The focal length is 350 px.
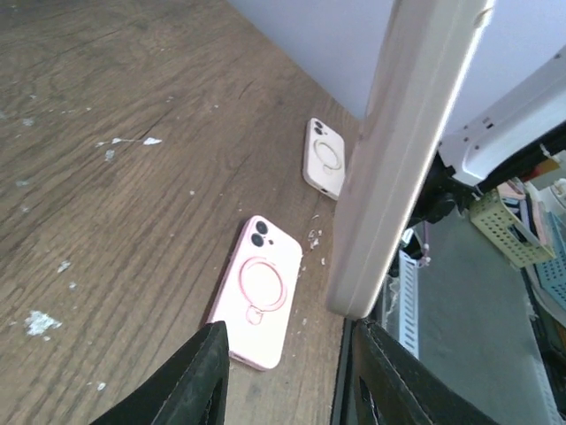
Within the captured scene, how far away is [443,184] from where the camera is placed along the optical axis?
17.75 inches

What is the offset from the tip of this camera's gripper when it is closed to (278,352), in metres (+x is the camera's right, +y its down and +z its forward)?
(-0.008, 0.092, 0.224)

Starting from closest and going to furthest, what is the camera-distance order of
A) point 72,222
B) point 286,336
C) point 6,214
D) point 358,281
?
point 358,281
point 6,214
point 72,222
point 286,336

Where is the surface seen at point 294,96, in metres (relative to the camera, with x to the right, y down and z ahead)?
(0.015, -0.209, 0.611)

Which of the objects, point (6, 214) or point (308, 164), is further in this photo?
point (308, 164)

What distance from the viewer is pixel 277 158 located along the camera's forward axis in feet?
1.599

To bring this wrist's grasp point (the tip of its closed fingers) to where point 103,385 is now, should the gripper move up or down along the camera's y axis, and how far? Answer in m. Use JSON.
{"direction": "down", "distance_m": 0.081}

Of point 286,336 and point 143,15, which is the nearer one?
point 286,336

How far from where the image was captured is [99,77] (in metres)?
0.366

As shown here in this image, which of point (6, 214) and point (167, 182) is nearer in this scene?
point (6, 214)

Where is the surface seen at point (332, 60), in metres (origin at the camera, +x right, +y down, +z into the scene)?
(0.096, -0.320, 0.714)

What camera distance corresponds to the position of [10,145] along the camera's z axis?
0.276m

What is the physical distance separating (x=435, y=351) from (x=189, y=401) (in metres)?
0.497

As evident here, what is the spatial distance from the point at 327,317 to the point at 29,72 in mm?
387

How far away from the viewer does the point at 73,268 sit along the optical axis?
0.260 m

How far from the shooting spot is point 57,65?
0.342 meters

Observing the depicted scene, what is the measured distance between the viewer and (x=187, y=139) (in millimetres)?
400

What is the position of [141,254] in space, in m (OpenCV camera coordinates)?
(-0.125, 0.034, 0.297)

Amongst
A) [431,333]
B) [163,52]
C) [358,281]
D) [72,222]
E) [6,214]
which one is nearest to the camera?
[358,281]

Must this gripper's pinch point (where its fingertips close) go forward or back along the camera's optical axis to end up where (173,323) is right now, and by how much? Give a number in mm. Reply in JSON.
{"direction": "forward", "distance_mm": 190}

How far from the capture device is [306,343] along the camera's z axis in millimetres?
357

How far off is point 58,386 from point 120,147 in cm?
21.4

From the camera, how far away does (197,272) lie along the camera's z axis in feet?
1.059

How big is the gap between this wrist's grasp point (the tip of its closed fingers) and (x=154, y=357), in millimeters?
210

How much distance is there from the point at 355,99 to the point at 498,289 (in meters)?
0.507

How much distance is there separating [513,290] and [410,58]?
34.65 inches

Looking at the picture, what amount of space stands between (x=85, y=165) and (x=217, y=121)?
18.3 centimetres
